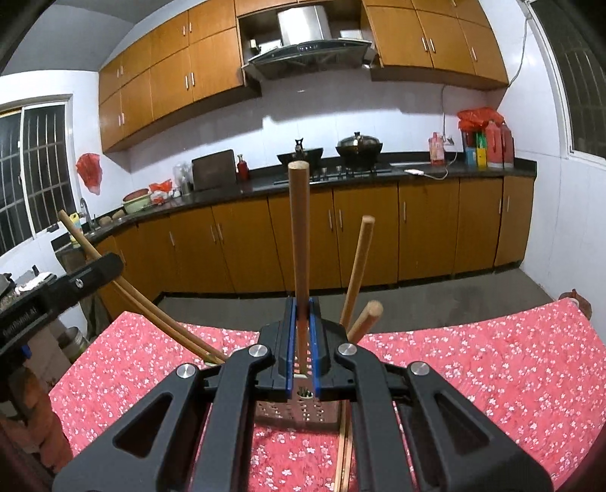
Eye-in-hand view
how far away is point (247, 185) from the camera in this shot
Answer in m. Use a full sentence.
Point (247, 185) has a depth from the camera of 1.59 m.
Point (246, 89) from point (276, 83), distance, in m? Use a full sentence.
The Euclidean distance from point (246, 89) to point (276, 83) measures 0.32 m.
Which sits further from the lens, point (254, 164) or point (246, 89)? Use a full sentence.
Comparing how far point (246, 89) and point (254, 164) are from the camera, the farther is point (254, 164).
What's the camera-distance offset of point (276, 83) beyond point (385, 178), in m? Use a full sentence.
Relative to point (385, 178), point (276, 83) is further back by 0.33 m.
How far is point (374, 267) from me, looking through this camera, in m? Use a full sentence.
By my estimate, point (374, 267) is 1.44 m from the camera.
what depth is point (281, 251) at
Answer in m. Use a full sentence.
Point (281, 251) sits 1.47 m from the camera.
